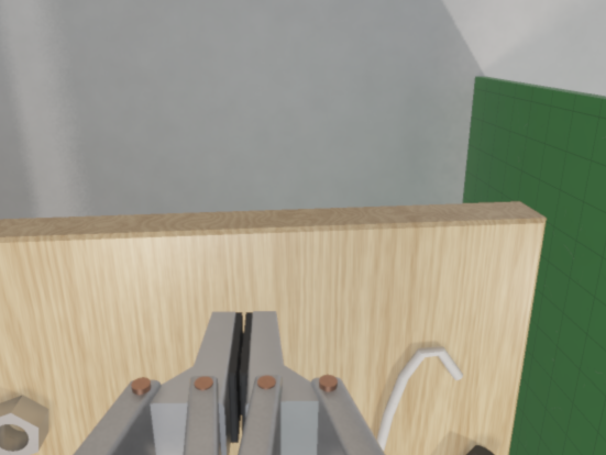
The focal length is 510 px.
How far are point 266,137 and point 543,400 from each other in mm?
647

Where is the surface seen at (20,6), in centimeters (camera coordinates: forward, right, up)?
(86.6, -49.1, 38.5)

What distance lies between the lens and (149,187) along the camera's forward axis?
997 millimetres

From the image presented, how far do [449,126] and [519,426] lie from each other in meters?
0.555

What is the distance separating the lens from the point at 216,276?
242mm

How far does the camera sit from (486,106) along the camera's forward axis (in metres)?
0.931

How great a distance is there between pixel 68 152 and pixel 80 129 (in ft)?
0.171

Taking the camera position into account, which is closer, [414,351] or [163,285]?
[163,285]

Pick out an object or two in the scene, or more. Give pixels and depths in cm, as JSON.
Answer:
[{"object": "nut", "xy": [12, 437], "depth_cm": 25.7}]

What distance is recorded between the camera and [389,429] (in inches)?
11.12

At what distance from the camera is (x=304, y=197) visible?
103.1 cm

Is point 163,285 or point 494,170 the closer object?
point 163,285

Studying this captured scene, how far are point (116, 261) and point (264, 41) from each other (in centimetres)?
77.2

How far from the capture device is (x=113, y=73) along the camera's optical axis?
0.917m

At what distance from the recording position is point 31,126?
3.076 feet

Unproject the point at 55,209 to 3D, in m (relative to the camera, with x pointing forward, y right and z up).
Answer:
(0.996, -0.490, 0.036)

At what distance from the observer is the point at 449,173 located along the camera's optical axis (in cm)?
103.9
